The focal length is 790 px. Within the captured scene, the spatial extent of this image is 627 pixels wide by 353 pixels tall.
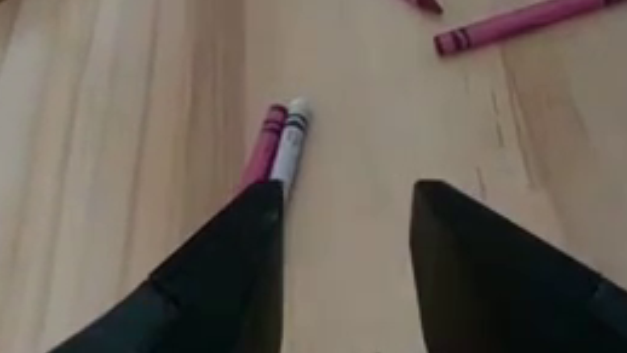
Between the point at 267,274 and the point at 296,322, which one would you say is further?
the point at 296,322

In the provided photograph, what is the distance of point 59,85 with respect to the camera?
0.39 m

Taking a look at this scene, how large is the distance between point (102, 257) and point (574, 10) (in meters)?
0.21

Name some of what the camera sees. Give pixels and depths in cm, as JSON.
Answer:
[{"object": "wooden table", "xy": [61, 126], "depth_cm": 37.4}]

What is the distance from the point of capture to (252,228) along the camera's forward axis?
88mm

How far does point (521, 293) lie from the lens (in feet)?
0.24

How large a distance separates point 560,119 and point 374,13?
10.2cm

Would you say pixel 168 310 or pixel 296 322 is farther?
pixel 296 322

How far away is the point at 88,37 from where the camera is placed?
16.06 inches

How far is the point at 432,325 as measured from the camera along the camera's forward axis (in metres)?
0.10

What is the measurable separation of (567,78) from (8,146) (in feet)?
0.85

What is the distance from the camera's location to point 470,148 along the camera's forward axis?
0.963 feet

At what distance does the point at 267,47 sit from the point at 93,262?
123 millimetres

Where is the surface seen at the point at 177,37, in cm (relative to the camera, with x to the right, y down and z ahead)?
(-6.8, -6.9, 38.4)

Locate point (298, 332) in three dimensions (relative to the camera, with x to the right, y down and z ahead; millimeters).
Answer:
(-5, 52, 275)

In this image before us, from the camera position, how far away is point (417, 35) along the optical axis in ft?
1.09

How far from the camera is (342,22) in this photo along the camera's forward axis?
0.35 m

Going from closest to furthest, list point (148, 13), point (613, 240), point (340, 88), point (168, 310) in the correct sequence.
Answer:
1. point (168, 310)
2. point (613, 240)
3. point (340, 88)
4. point (148, 13)
